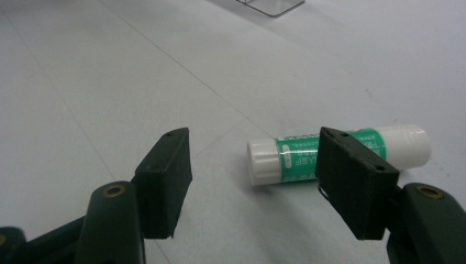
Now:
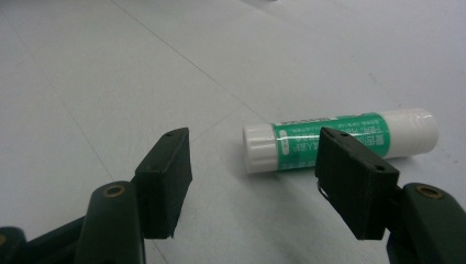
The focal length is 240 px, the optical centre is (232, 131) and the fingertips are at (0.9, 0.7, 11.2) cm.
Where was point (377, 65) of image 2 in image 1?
[373, 81]
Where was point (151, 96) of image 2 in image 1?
[158, 109]
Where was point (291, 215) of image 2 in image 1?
[294, 226]
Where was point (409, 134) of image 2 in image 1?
[404, 149]
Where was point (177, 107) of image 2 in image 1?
[183, 120]
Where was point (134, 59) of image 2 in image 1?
[141, 74]
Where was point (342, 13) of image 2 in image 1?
[339, 31]
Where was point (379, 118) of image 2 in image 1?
[376, 133]
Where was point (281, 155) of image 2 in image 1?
[284, 169]
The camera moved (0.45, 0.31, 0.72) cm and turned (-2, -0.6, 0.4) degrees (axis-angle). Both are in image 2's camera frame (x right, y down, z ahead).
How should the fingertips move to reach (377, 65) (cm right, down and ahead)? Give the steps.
In image 1: (373, 81)
Lens distortion: small
Corrected for the turn = (373, 81) rotated by (2, 0.6, -0.4) degrees = (377, 71)
Shift in y = 71 - 65 = 6 px, too small to triangulate
Depth ~ 18.1 cm
Right of the camera ~ 11.1 cm
Down from the camera ~ -5.0 cm
From the fingertips = (right, down, depth) - fingertips = (11.1, -5.0, 18.1) - (0.9, 0.7, 11.2) = (10.2, -5.7, 6.9) cm
Would the fingertips close on that exact spot? no
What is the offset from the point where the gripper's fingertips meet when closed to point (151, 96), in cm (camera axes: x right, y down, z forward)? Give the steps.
In image 1: (158, 109)
Lens distortion: small
Corrected for the turn = (158, 109) rotated by (2, 0.6, -0.4) degrees = (160, 101)
Shift in x = 160 - 151 = 9 px, too small to triangulate
Depth ~ 17.1 cm
Right of the camera = (x - centre x) * depth / focal length = (151 - 232) * 17.1 / 240 = -5.8 cm
Down from the camera = (y - centre y) * depth / focal length = (96 - 131) * 17.1 / 240 = -2.5 cm
From the fingertips = (right, down, depth) - fingertips = (-5.8, -2.5, 17.1) - (0.9, 0.7, 11.2) = (-6.7, -3.2, 5.9) cm
Would the fingertips close on that exact spot? no
